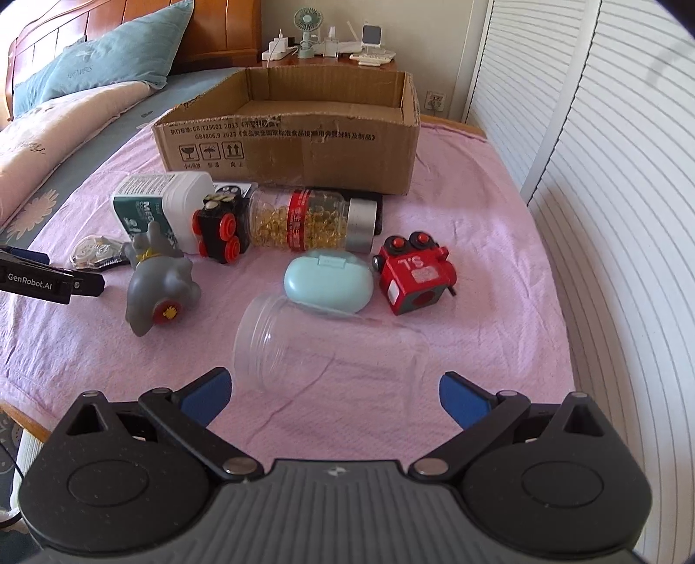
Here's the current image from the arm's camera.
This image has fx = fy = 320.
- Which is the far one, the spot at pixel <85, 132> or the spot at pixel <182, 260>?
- The spot at pixel <85, 132>.
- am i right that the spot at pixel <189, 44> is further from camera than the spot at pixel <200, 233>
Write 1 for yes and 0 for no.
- 1
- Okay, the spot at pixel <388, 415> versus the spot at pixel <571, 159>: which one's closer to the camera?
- That would be the spot at pixel <388, 415>.
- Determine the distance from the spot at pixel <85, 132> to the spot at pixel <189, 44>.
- 61.0 centimetres or so.
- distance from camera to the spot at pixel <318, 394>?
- The depth is 18.0 centimetres.
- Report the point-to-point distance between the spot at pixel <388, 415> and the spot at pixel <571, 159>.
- Looks like 56.6 centimetres.
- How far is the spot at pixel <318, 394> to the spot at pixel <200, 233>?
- Close to 13.7 centimetres.
